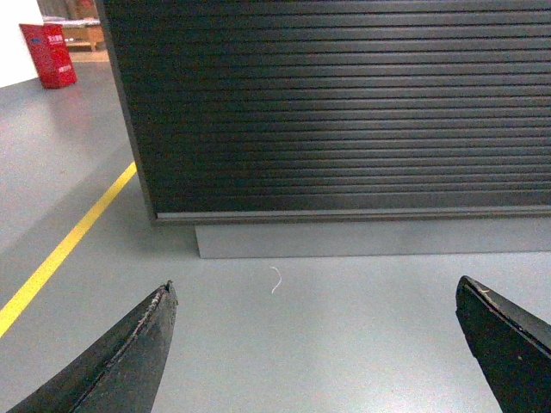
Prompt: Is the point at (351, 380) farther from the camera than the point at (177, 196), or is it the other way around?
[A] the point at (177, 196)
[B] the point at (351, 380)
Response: A

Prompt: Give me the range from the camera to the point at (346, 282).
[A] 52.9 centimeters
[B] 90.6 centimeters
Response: B

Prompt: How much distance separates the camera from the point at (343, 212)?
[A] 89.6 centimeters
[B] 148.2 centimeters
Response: A

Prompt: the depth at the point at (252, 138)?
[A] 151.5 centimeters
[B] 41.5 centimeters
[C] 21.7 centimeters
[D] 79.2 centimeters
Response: D

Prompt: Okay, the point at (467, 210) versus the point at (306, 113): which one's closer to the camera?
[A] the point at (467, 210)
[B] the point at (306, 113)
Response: B

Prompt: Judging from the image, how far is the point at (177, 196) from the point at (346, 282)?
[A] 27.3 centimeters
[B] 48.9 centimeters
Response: B

